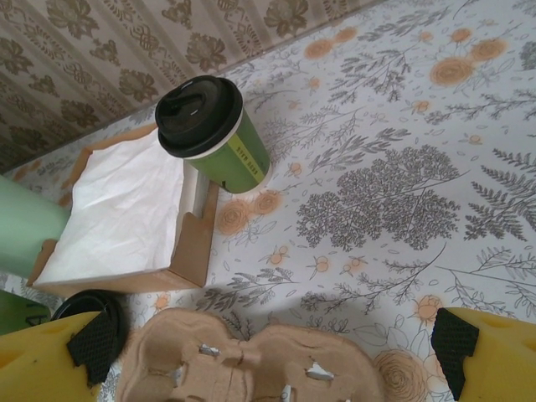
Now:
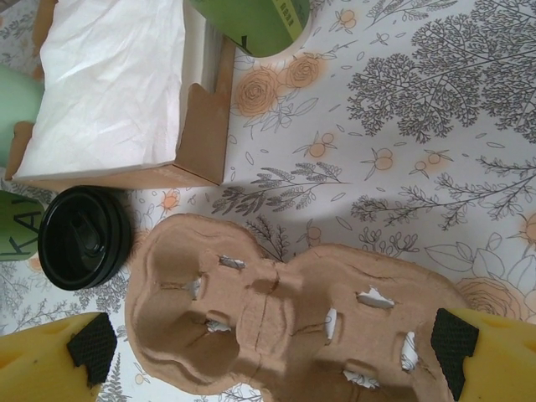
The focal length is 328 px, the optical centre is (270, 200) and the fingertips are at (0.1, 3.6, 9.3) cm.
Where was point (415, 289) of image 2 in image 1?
[339, 355]
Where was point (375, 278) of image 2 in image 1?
[310, 348]
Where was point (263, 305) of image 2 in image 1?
[229, 376]
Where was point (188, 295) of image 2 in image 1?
[170, 382]
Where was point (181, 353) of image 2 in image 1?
out of view
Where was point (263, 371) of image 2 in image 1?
out of view
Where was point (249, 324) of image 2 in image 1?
[218, 394]
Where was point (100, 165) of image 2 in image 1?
[110, 272]
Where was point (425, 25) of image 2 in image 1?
[345, 174]
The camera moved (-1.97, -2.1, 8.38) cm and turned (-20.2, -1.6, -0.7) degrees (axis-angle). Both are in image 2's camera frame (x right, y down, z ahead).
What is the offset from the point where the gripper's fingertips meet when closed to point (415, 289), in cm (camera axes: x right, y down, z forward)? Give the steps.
Match in image 1: (339, 355)
Lens distortion: small
With the camera's turn undone = (339, 355) rotated by (20.2, 1.6, 0.7) degrees = (341, 231)
Shift in x = 341 - 415 = -74 px
Pixels from centre = 341 - 270 = 71 px
Depth = (focal length · move right - pixels from centre · move ahead) / shift = (328 · (-1.97) - 71 · 8.38) / (-74) = (-646.16 - 594.98) / (-74) = -1241.14 / (-74) = 16.8 cm
Right of the camera = (x - centre x) · depth / focal length = (415 - 270) · 16.8 / 328 = 7.4 cm
Down from the camera = (y - centre y) · depth / focal length = (289 - 200) · 16.8 / 328 = 4.6 cm
Offset = (right, down, depth) - fingertips = (7.4, 4.6, 16.8) - (0.1, 3.6, 9.3) = (7.3, 1.0, 7.5) cm
Between the fingers? no
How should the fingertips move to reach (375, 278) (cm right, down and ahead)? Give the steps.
Match in image 1: (310, 348)
Lens distortion: small
With the camera's turn undone = (310, 348) rotated by (20.2, 1.6, 0.7) degrees = (315, 224)
Shift in x = 315 - 375 = -60 px
Pixels from centre = 315 - 270 = 45 px
Depth = (focal length · move right - pixels from centre · move ahead) / shift = (328 · (-1.97) - 45 · 8.38) / (-60) = (-646.16 - 377.1) / (-60) = -1023.26 / (-60) = 17.1 cm
Right of the camera = (x - centre x) · depth / focal length = (375 - 270) · 17.1 / 328 = 5.5 cm
Down from the camera = (y - centre y) · depth / focal length = (278 - 200) · 17.1 / 328 = 4.1 cm
Offset = (right, down, depth) - fingertips = (5.5, 4.1, 17.1) - (0.1, 3.6, 9.3) = (5.4, 0.5, 7.8) cm
Between the fingers? no
